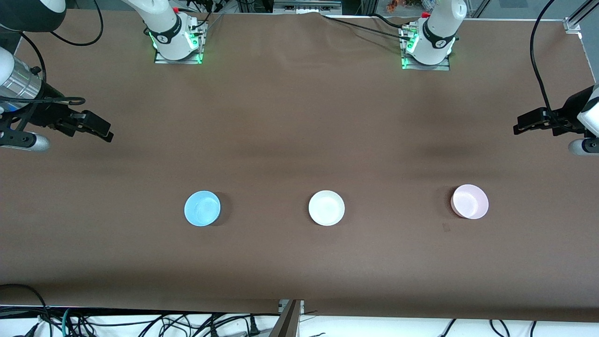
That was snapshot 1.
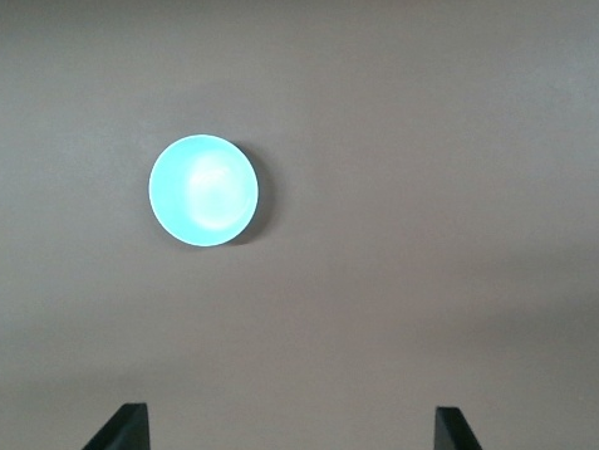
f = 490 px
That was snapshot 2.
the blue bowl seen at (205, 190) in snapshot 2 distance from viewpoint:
57 cm.
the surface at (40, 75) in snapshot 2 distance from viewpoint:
59 cm.
